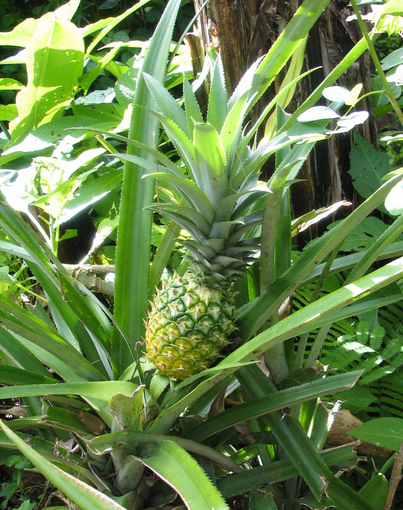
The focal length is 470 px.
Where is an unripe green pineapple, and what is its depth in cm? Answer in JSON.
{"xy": [205, 219], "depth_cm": 60.1}
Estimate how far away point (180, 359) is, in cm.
57.5
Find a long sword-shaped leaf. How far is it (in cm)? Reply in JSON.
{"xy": [274, 404], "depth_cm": 56.8}
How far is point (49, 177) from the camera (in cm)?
77.1
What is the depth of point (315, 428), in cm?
66.6
